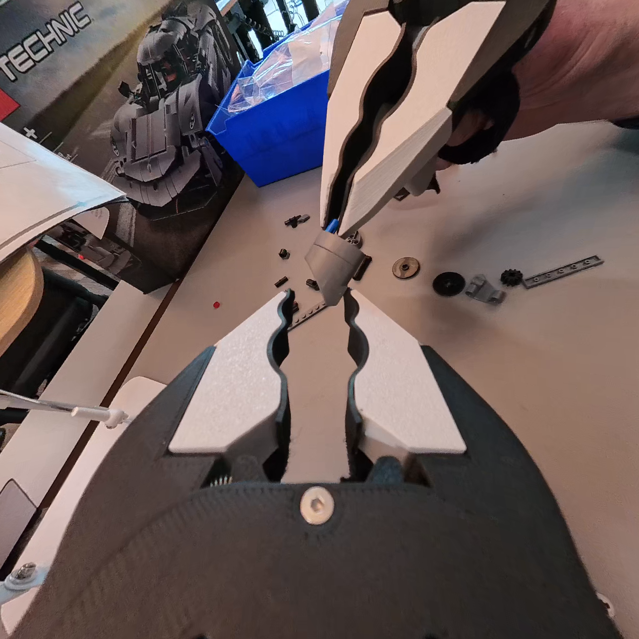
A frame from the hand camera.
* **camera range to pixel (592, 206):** 209 mm
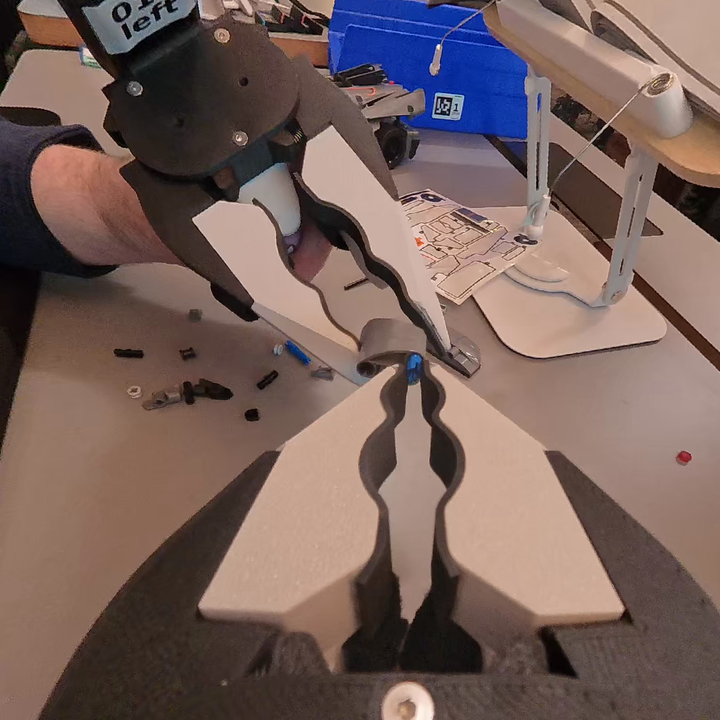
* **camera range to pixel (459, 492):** 80 mm
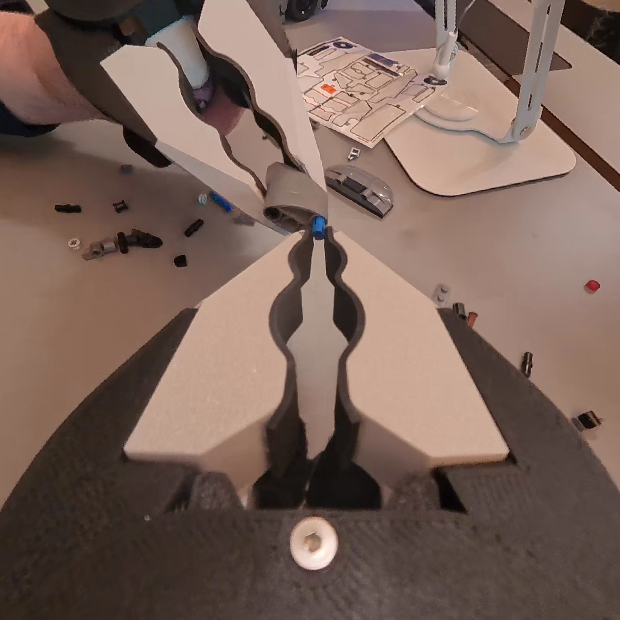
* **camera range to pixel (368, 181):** 304 mm
